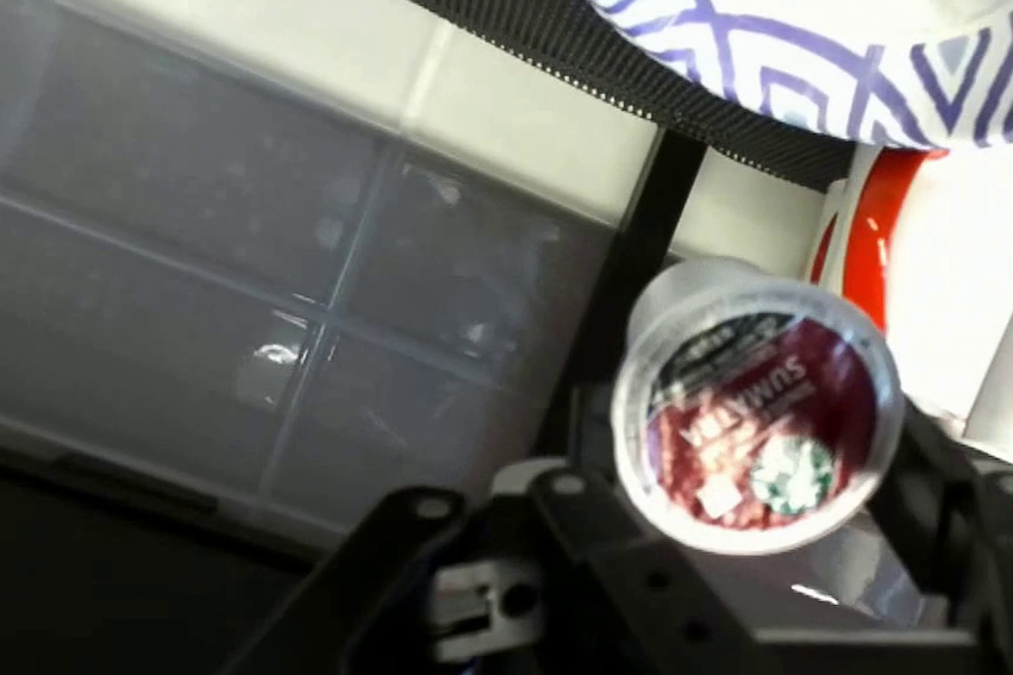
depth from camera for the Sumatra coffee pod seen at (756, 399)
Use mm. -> In this image, the depth of the Sumatra coffee pod seen at (756, 399) is roughly 152 mm.
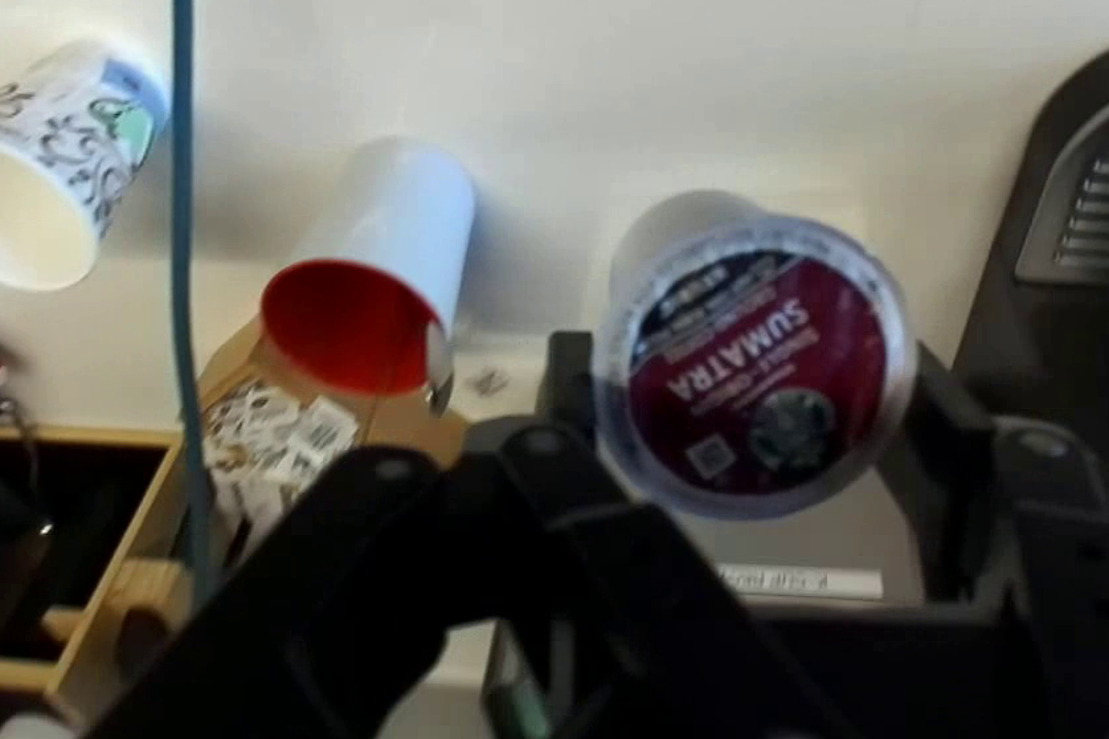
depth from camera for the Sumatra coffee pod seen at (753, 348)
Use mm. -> In this image, the depth of the Sumatra coffee pod seen at (753, 348) is roughly 155 mm.
